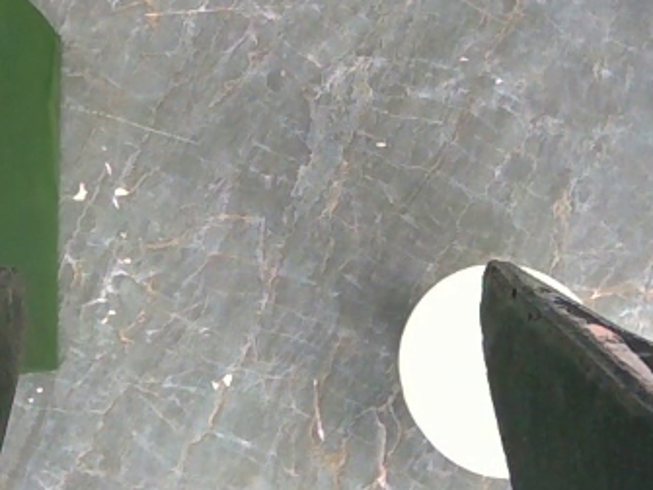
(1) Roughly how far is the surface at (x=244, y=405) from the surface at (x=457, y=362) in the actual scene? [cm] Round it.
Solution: ~16 cm.
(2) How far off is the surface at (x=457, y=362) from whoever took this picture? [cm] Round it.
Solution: ~37 cm.
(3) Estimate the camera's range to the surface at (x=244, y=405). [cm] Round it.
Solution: ~48 cm.
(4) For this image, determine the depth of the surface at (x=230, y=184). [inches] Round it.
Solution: ~20 in.
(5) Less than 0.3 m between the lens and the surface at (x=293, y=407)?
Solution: No.
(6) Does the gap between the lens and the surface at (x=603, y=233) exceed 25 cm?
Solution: Yes.
